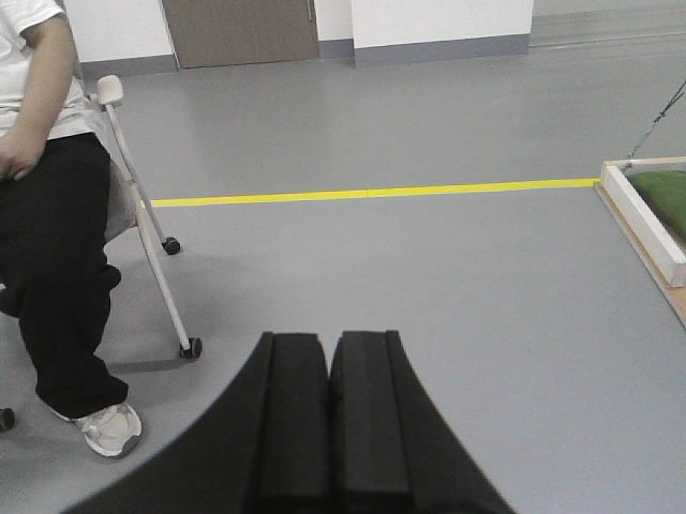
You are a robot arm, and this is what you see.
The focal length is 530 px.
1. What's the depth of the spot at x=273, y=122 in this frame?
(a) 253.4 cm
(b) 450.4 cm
a
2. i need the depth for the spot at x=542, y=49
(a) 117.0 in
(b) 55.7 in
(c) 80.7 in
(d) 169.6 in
a
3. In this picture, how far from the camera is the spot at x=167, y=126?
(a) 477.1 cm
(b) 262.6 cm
b
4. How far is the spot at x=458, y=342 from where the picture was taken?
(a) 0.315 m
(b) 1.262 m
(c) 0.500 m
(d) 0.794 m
b
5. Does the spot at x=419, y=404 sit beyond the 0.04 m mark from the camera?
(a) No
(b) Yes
b
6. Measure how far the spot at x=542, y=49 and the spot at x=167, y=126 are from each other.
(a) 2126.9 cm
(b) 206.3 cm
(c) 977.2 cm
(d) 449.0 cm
b
